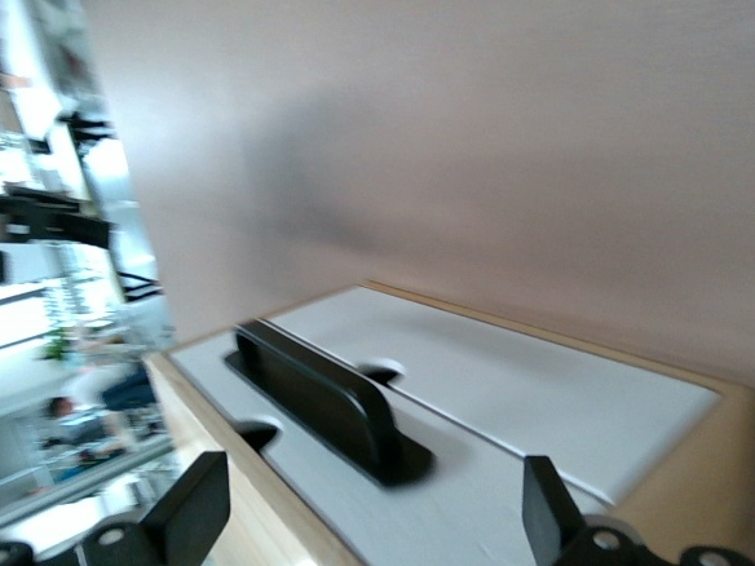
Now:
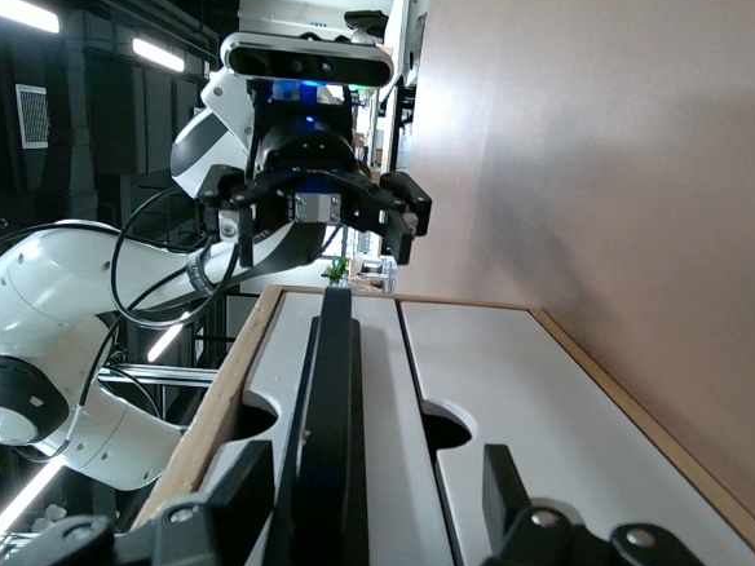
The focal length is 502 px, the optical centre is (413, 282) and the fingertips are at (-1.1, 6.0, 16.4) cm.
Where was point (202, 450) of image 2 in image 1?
[256, 460]
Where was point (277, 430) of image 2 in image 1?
[289, 431]
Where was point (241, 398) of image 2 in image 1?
[232, 430]
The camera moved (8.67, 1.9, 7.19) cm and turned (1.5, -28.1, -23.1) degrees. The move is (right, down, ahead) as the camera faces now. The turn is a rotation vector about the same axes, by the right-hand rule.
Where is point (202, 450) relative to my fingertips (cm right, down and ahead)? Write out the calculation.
Same point in image 1: (256, 460)
Lens distortion: small
Without the rotation = (256, 460) rotated by (-1.5, 28.1, 23.1) degrees = (444, 440)
Shift in x = 444 - 202 = 242 px
Pixels from centre = 444 - 413 = 31 px
Depth = (focal length * move right - pixels from centre * move ahead) / shift = (502 * 8.67 - 31 * 7.19) / 242 = (4352.34 - 222.89) / 242 = 4129.45 / 242 = 17.1 cm
Right of the camera = (x - centre x) * depth / focal length = (202 - 413) * 17.1 / 502 = -7.2 cm
Down from the camera = (y - centre y) * depth / focal length = (450 - 282) * 17.1 / 502 = 5.7 cm
Offset = (right, down, depth) - fingertips = (-7.2, 5.7, 17.1) - (-1.1, 6.0, 16.4) = (-6.1, -0.3, 0.7) cm
Would closing now pinch that exact spot? no
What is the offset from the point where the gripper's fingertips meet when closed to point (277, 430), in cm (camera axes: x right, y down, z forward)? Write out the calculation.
Same point in image 1: (289, 431)
Lens distortion: small
Without the rotation = (289, 431) rotated by (-1.5, 28.1, 23.1) degrees = (482, 431)
Shift in x = 482 - 277 = 205 px
Pixels from centre = 482 - 413 = 69 px
Depth = (focal length * move right - pixels from centre * move ahead) / shift = (502 * 8.67 - 69 * 7.19) / 205 = (4352.34 - 496.11) / 205 = 3856.23 / 205 = 18.8 cm
Right of the camera = (x - centre x) * depth / focal length = (277 - 413) * 18.8 / 502 = -5.1 cm
Down from the camera = (y - centre y) * depth / focal length = (430 - 282) * 18.8 / 502 = 5.5 cm
Offset = (right, down, depth) - fingertips = (-5.1, 5.5, 18.8) - (-1.1, 6.0, 16.4) = (-4.0, -0.5, 2.4) cm
Would closing now pinch that exact spot? no
